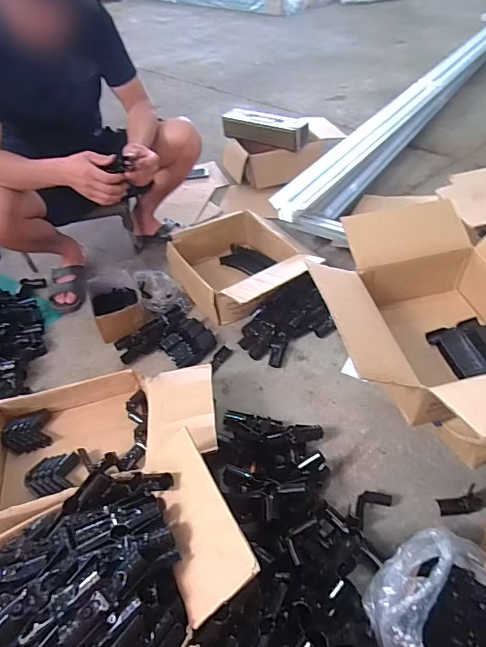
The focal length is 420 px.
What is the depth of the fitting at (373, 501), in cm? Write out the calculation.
Endpoints: (357, 523), (392, 495)
Real span ≈ 8.6 cm
Apparent span = √((392 - 357)² + (523 - 495)²) = 45 px
Distance from the camera = focal length × real span / apparent span = 420 × 8.6 / 45 = 80.3 cm
